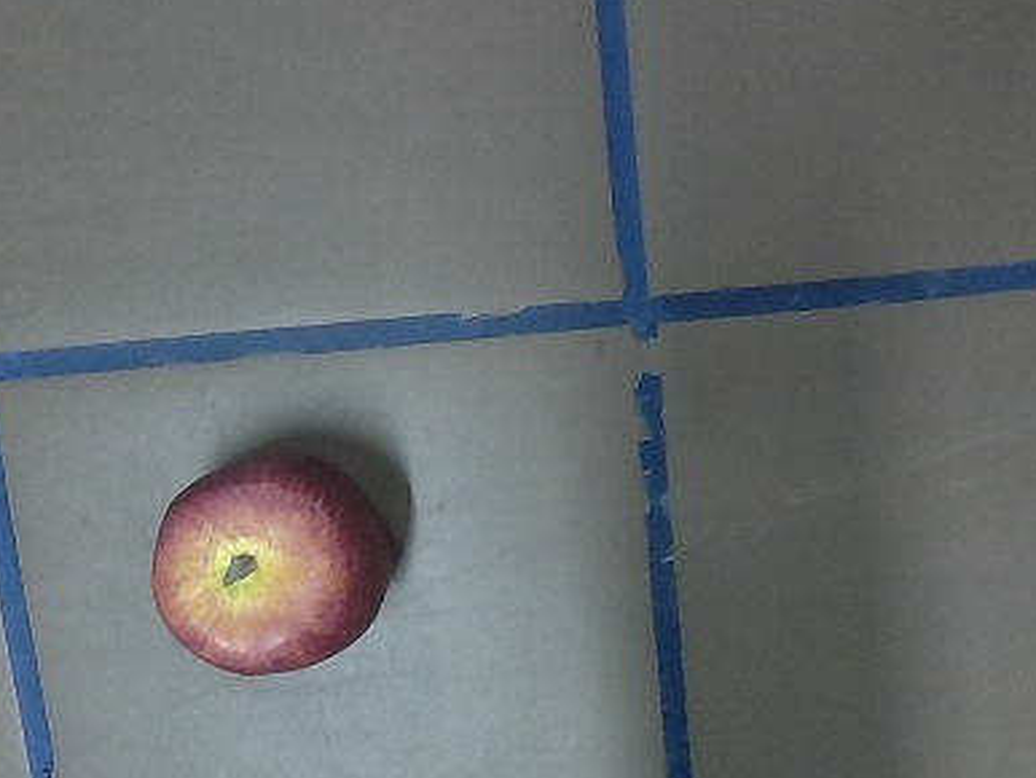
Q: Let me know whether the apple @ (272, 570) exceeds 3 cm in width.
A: Yes
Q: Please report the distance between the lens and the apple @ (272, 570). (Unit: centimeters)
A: About 39.8 cm
